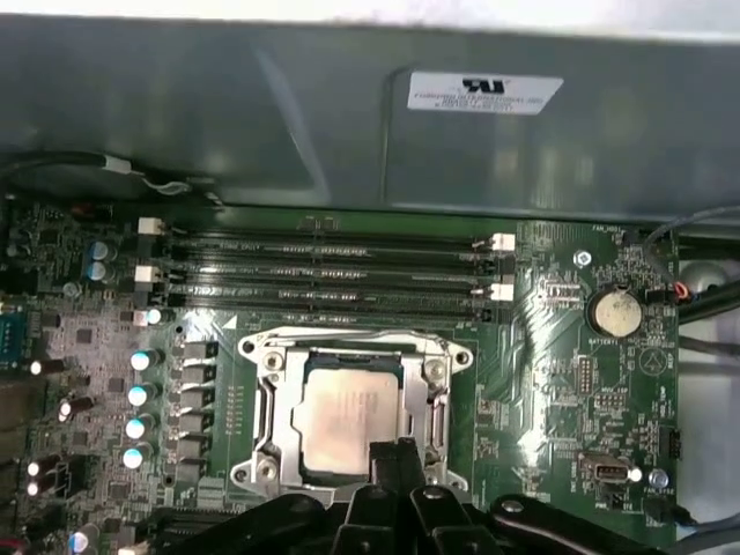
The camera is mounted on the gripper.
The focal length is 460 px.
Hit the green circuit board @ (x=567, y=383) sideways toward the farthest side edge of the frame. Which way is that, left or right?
left
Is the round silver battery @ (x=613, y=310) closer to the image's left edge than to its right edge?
no
